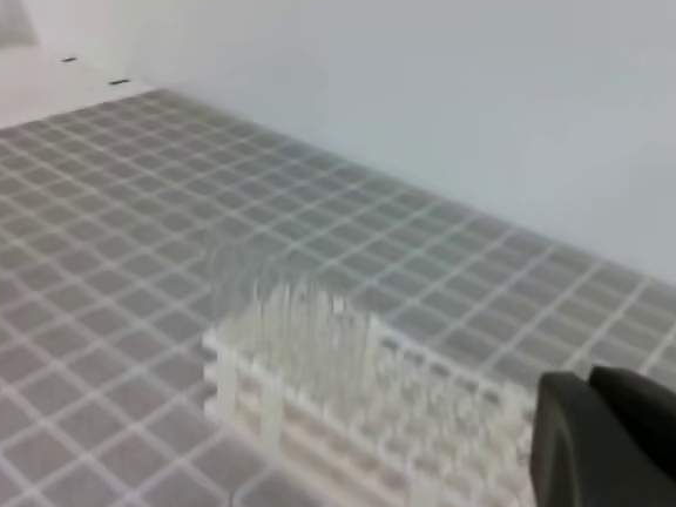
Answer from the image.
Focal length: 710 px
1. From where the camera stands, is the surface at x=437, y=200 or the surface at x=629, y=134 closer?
the surface at x=629, y=134
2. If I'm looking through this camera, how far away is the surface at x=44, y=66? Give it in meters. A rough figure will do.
1.18 m
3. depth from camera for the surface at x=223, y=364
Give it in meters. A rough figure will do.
0.47 m
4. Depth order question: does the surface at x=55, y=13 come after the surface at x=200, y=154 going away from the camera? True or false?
true
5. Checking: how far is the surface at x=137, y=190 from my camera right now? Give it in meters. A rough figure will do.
0.80 m
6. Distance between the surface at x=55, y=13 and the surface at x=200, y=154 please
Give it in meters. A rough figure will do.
0.54 m
